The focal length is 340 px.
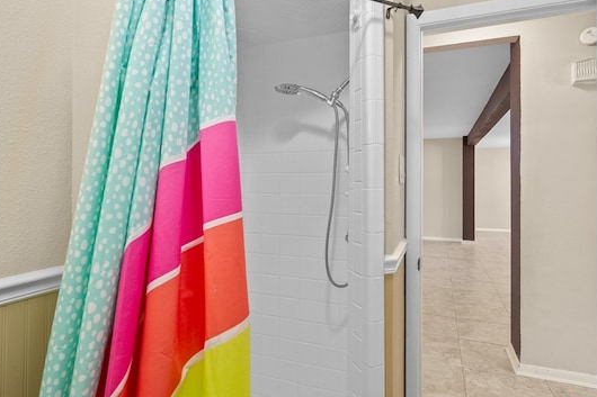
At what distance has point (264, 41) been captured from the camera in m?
1.85

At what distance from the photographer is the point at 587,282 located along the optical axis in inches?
79.5

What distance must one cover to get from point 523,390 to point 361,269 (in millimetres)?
1636

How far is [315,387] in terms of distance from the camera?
70.0 inches

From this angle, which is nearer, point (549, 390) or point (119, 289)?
point (119, 289)

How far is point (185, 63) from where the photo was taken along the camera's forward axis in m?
0.75

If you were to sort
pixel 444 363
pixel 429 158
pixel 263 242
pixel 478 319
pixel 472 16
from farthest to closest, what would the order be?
pixel 429 158 → pixel 478 319 → pixel 444 363 → pixel 263 242 → pixel 472 16

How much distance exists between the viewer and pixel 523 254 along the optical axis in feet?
7.14

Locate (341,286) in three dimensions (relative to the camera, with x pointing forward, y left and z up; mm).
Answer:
(1706, -219, -439)

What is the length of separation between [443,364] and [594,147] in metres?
1.65

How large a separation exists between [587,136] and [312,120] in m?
1.66

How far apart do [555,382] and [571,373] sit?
11 centimetres

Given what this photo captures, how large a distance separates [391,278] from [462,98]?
3.71 meters

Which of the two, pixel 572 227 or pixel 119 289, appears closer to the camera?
pixel 119 289

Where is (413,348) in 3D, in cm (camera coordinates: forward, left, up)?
(143, -49, -63)

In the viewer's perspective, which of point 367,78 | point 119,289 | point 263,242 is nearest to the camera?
point 119,289

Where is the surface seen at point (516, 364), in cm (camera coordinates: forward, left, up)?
(221, -143, -110)

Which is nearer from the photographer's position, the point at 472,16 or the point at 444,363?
the point at 472,16

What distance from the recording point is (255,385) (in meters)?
1.92

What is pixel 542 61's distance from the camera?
6.90 ft

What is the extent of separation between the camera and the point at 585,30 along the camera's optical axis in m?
1.94

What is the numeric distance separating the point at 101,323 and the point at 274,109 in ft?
4.63

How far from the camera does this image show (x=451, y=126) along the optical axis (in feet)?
19.8
